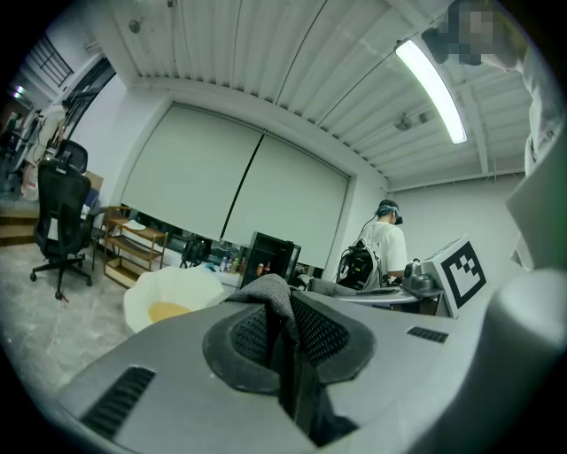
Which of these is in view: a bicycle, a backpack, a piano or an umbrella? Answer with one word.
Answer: Backpack
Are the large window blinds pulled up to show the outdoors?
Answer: No, they are down.
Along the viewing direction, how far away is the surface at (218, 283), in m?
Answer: approx. 1.13 m
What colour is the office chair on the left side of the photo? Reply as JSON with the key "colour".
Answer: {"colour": "black"}
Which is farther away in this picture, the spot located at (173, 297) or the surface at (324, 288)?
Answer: the spot located at (173, 297)
